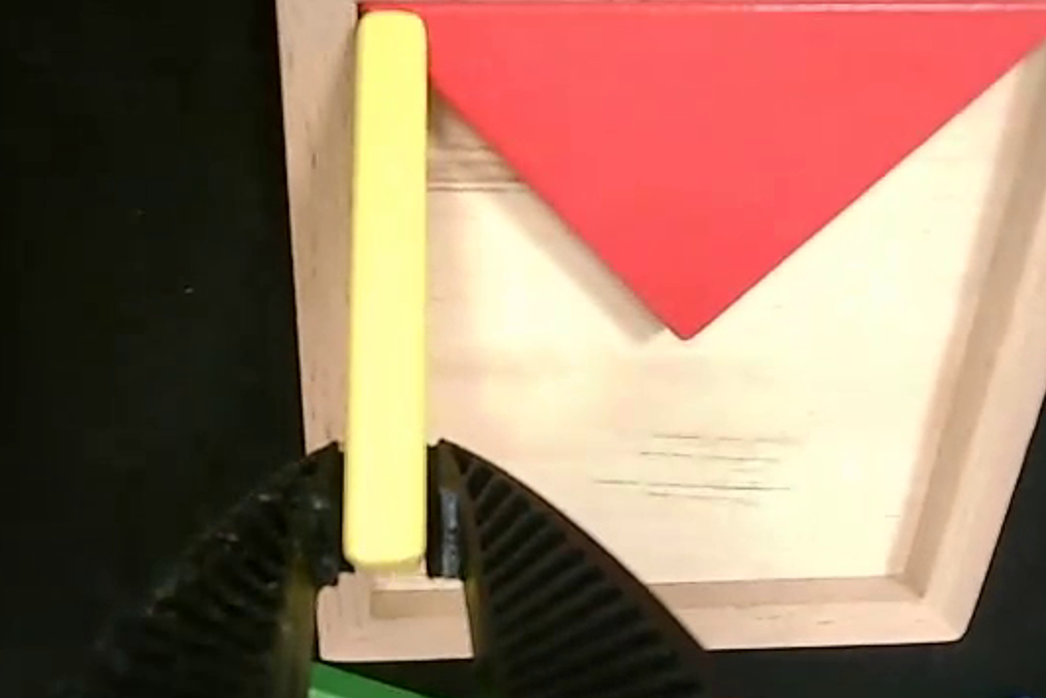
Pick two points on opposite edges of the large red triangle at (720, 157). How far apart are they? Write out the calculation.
Physical size ≈ 4.5 cm
Opposite edges: (720, 2), (720, 313)
Size in pixels = 313 - 2 = 311 px
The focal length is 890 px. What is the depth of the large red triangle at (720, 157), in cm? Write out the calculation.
Depth = focal length · physical size / size in pixels = 890 · 4.5 / 311 = 12.9 cm
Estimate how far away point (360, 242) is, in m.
0.115
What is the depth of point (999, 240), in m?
0.145
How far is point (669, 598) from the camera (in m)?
0.168
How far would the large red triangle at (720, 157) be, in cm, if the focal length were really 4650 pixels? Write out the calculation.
Depth = focal length · physical size / size in pixels = 4650 · 4.5 / 311 = 67.3 cm
